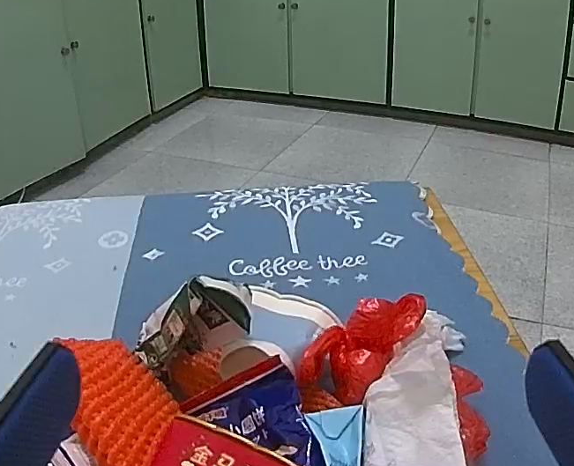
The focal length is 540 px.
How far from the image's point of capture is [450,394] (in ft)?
0.943

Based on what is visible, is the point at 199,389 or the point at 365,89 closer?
the point at 199,389

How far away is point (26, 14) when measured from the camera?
4.996 feet

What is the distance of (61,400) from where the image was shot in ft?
0.331

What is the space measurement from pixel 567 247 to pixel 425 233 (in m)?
1.066

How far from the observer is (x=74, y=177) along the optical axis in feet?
6.231

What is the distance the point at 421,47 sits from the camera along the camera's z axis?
2.073 metres

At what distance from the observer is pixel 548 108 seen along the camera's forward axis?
6.433ft

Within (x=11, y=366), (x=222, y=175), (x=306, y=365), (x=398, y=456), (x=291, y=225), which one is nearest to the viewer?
(x=398, y=456)

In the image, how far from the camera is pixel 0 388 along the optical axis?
38.2cm

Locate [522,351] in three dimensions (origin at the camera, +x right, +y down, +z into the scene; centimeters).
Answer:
(19.7, 10.3, 41.9)

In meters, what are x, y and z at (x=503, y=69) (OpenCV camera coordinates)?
(0.861, -0.647, 1.970)

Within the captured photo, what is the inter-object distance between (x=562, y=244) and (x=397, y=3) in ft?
3.910

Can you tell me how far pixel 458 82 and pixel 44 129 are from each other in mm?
1610

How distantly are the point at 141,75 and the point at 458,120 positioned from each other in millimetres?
1349

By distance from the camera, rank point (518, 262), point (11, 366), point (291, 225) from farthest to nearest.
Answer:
point (518, 262), point (291, 225), point (11, 366)

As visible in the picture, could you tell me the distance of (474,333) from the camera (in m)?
0.425

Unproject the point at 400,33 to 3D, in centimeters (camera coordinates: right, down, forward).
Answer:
(46.4, -81.7, 208.0)

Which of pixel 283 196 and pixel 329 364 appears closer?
pixel 329 364

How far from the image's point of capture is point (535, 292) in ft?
4.081

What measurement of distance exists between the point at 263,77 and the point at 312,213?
6.560ft

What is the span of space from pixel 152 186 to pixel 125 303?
55.03 inches

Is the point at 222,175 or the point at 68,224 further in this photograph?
the point at 222,175
